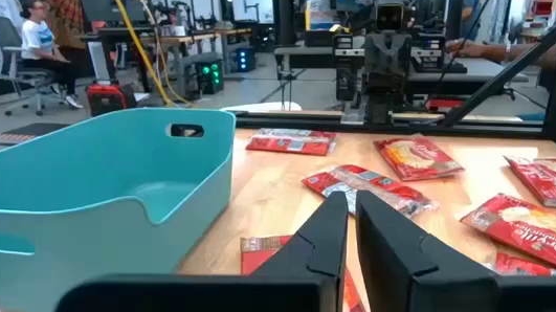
Question: How far is the basket at 99,186 from the end of the gripper fingers? (in mm) Leave out the unit.
Answer: 448

